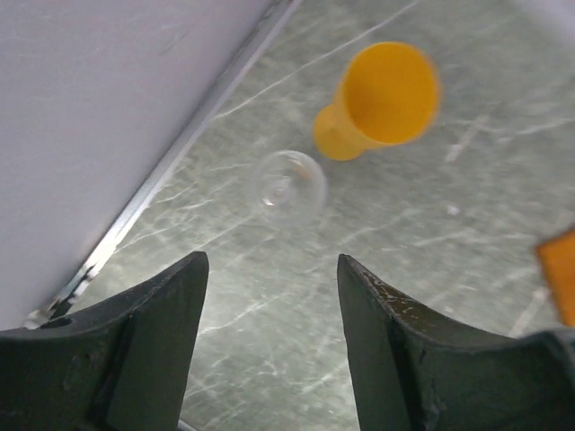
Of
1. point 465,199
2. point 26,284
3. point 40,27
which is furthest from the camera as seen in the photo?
point 465,199

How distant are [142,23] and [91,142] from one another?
0.101m

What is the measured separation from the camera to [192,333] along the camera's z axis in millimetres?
124

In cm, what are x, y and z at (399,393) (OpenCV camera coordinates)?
(2.1, 3.3, 6.6)

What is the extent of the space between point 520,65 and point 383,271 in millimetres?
334

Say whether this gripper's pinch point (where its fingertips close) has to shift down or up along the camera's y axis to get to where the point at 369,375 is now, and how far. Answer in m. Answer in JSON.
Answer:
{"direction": "down", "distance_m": 0.021}

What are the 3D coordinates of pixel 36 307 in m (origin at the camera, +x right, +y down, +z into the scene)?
(-0.303, 0.109, 0.421)

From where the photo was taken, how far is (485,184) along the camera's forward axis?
0.472 meters

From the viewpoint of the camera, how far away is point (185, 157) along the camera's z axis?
0.439 m

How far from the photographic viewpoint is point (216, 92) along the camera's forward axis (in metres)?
0.440

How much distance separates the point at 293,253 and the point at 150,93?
0.815ft

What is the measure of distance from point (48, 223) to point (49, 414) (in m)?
0.304

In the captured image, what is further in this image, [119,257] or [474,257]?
[474,257]

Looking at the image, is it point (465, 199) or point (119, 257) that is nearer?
point (119, 257)

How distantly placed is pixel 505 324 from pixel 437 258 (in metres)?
0.138

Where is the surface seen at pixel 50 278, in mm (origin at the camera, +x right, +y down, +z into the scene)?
(-270, 70, 398)

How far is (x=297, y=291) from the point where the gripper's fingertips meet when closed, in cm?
31.8

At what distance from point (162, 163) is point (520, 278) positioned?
50.6 cm

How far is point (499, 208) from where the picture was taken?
47.5 centimetres

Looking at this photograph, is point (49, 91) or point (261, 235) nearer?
point (49, 91)

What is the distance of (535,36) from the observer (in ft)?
1.539

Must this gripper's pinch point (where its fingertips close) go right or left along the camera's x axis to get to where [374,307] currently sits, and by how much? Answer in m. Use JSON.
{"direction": "right", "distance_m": 0.021}

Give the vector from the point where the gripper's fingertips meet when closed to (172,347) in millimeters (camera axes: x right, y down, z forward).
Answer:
(-35, 19, -47)

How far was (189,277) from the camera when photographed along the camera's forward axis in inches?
4.68

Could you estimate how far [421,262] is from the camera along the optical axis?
46.9 cm

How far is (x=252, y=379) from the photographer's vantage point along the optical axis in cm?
45.8

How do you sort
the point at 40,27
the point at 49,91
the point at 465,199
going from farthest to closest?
1. the point at 465,199
2. the point at 49,91
3. the point at 40,27
